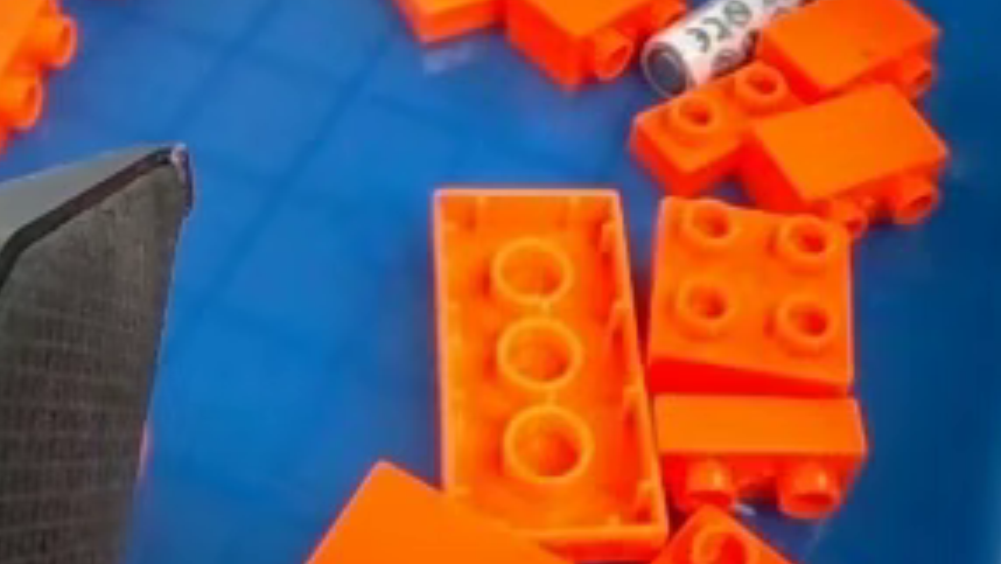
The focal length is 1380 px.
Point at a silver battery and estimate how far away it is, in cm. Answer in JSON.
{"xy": [715, 40], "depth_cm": 25.2}
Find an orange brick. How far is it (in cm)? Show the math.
Position in the image: (544, 390)
Edges: (439, 378), (642, 371)
Apparent span = √((642 - 439)² + (378 - 371)²) = 203 px
Real span ≈ 3.0 cm
Depth = focal length × real span / apparent span = 1380 × 3.0 / 203 = 20.4 cm
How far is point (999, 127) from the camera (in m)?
0.260
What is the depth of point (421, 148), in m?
0.242
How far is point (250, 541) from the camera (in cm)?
19.0
